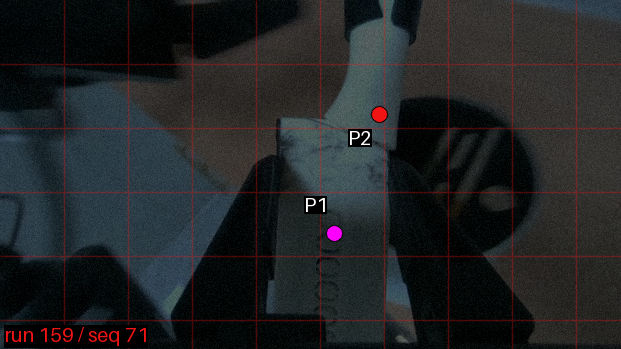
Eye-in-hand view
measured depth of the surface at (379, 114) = 12.6 centimeters
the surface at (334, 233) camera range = 12.4 centimeters
